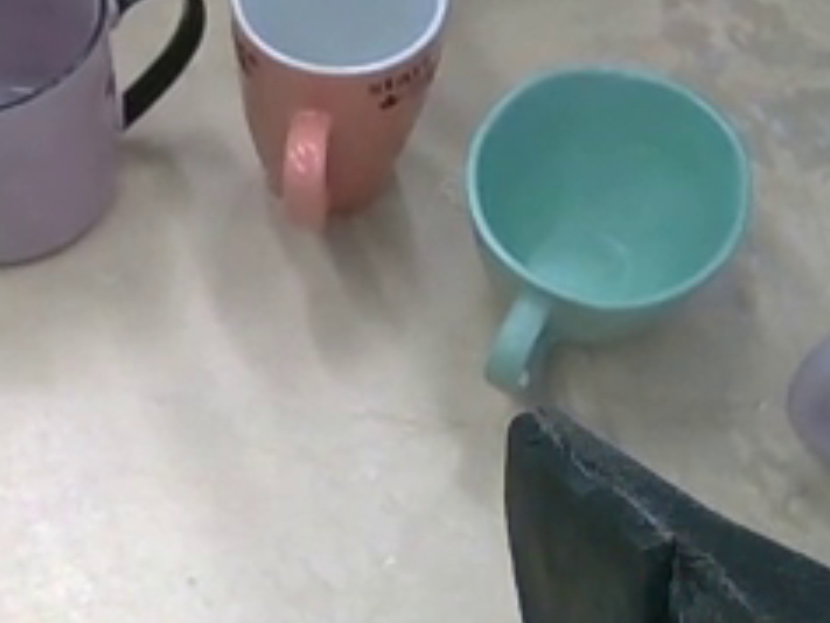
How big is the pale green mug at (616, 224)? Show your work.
Physical size ≈ 8.2 cm
Edges: (483, 239), (751, 209)
Size in the image = √((751 - 483)² + (239 - 209)²) = 270 px
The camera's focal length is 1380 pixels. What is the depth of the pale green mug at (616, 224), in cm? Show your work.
Distance from the camera = focal length × physical size / size in the image = 1380 × 8.2 / 270 = 41.9 cm
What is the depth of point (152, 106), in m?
0.53
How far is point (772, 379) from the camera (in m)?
0.45
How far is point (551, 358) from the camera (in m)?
0.46
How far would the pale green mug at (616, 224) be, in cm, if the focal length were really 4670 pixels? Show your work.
Distance from the camera = focal length × physical size / size in the image = 4670 × 8.2 / 270 = 141.8 cm
